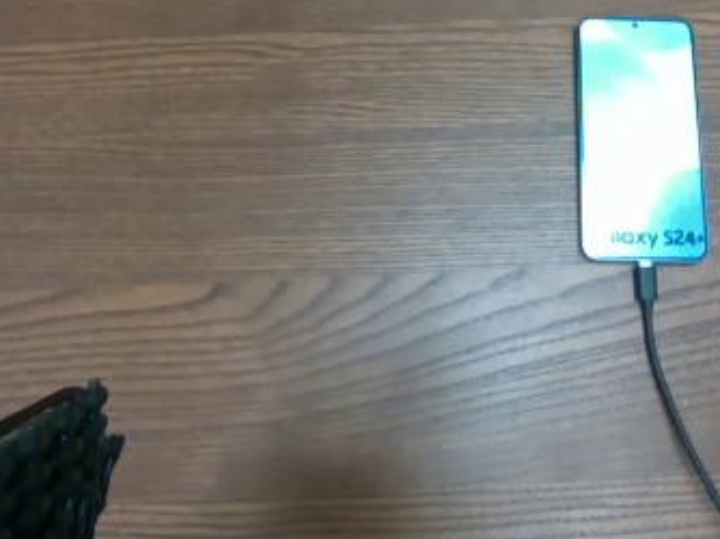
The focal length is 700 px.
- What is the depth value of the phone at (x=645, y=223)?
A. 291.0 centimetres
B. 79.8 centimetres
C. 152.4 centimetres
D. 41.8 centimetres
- D. 41.8 centimetres
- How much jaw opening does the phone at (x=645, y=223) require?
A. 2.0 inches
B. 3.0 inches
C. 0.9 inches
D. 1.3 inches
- B. 3.0 inches
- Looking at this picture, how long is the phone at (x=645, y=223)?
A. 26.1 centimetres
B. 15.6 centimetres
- B. 15.6 centimetres
